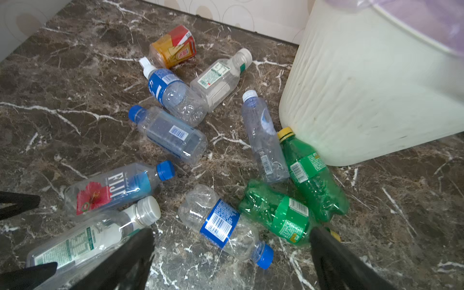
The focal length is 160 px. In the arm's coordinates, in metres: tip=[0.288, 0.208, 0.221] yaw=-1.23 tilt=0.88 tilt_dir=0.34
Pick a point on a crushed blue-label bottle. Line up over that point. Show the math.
Crushed blue-label bottle: pixel (218, 223)
Going straight down, the gripper lands at: (229, 226)
Error right in the image ≈ -0.017 m
Error up in the image ≈ 0.004 m
Image right, in the arm's axes = (cos(yaw), sin(yaw)) = (cos(-1.23), sin(-1.23)) = (0.334, -0.942)
Image up, in the arm's axes = (-sin(yaw), cos(yaw)) = (0.942, 0.334)
Move = error right × image right + error up × image up = -0.017 × (0.334, -0.942) + 0.004 × (0.942, 0.334) = (-0.002, 0.017) m
New position = tip + move = (0.288, 0.208) + (-0.002, 0.017) = (0.286, 0.225) m
Length of the move = √((-0.002)² + 0.017²) = 0.017 m
Already lined up (within 0.02 m)? 0.017 < 0.02, so yes
